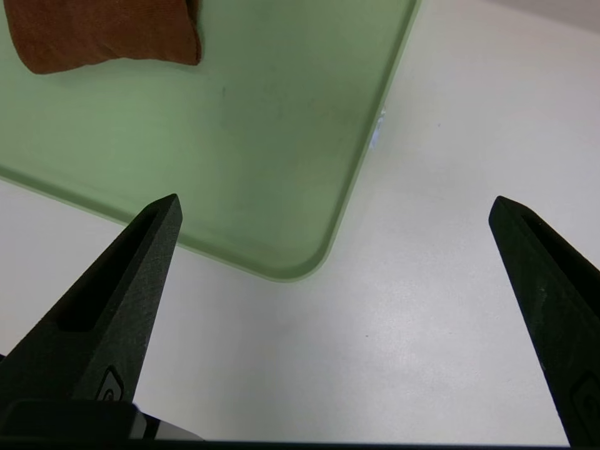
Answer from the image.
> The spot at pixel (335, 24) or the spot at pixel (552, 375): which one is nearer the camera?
The spot at pixel (552, 375).
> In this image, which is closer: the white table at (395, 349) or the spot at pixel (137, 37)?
The spot at pixel (137, 37).
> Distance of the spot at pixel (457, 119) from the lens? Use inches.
11.0 inches.
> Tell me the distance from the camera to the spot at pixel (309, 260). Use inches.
11.7 inches.
